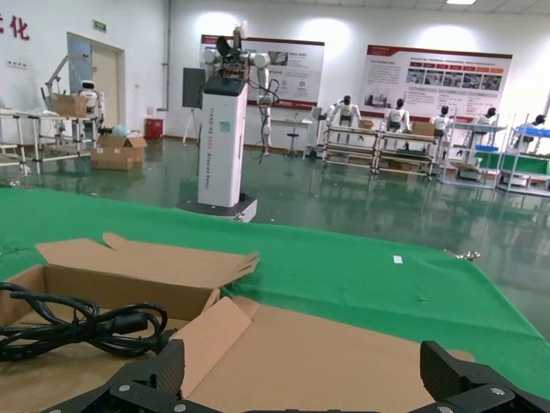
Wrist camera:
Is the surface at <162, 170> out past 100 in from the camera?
Yes
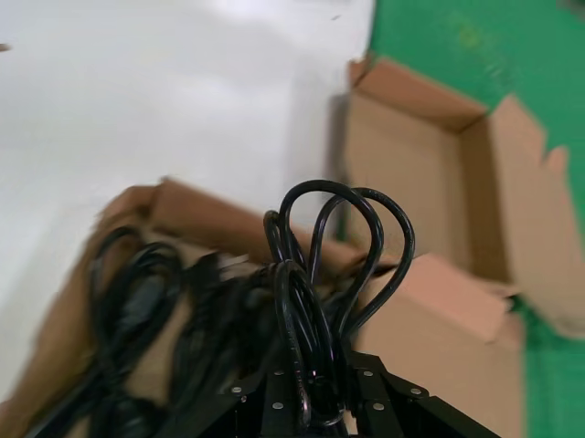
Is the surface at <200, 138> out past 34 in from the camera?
No
